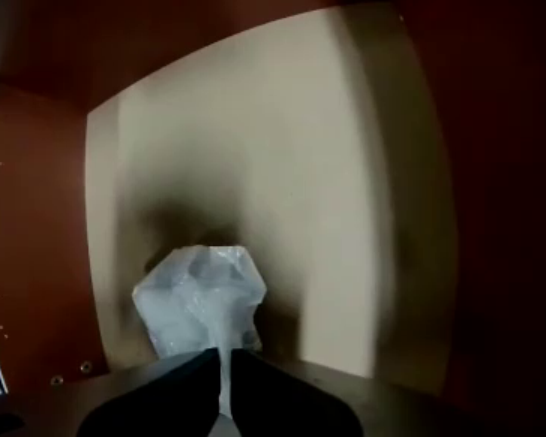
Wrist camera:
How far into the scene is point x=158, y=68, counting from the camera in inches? Maybe 6.1 inches.
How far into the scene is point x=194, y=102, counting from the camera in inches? Maybe 5.8 inches.
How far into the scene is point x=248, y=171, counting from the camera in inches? Maybe 5.5 inches.
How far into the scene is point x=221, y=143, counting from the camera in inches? Maybe 5.6 inches.
